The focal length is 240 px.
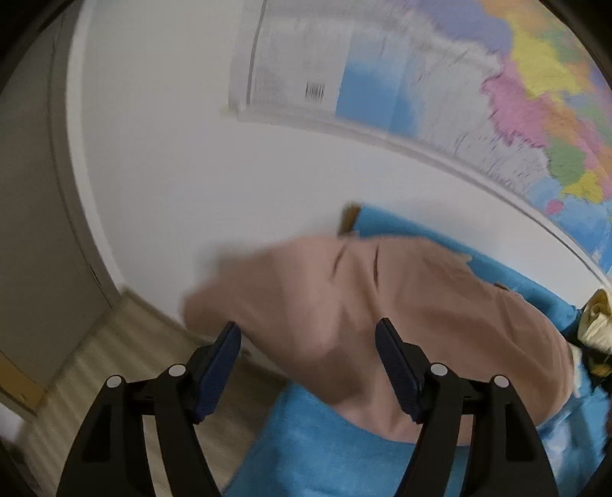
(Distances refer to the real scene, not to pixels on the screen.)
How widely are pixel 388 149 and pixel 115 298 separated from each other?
51.07 inches

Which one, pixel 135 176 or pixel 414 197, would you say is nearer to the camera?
pixel 414 197

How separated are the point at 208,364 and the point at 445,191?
0.33 metres

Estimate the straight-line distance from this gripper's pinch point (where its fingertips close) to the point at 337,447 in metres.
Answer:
0.10

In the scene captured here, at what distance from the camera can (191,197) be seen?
43.4cm

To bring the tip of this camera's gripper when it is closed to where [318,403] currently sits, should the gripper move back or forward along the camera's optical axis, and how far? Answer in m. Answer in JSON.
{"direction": "forward", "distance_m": 0.035}

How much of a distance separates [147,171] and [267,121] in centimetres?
34.2

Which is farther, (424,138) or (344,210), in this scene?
(344,210)

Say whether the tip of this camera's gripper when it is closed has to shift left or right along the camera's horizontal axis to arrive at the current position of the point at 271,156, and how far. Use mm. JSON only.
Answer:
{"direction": "left", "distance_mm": 53}

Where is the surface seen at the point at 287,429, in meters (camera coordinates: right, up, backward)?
(-0.014, -0.122, -0.146)

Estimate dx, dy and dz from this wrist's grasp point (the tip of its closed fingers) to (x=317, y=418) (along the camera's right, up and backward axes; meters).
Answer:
(0.009, -0.084, -0.025)

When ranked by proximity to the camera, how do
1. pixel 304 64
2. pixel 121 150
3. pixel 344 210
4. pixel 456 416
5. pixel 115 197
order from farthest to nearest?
pixel 115 197, pixel 121 150, pixel 344 210, pixel 304 64, pixel 456 416

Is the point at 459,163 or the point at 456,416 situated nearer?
the point at 456,416

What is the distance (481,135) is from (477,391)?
29.9 cm

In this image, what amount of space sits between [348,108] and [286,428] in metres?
0.35

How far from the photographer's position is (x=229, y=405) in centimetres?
76.7

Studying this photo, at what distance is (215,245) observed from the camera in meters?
0.50

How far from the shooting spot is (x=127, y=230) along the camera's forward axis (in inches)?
24.67

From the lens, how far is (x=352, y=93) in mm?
237

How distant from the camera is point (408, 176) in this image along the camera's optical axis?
11.06 inches

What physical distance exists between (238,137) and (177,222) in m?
0.28

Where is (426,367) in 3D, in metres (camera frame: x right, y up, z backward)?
(0.045, -0.039, -0.075)

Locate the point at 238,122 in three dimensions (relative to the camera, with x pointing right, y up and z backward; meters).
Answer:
(-0.106, 0.220, -0.309)

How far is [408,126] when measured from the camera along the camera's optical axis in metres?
0.24

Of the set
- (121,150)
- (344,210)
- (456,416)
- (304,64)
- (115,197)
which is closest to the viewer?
(456,416)

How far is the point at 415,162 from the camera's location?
0.871 ft

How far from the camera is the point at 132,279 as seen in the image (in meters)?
0.87
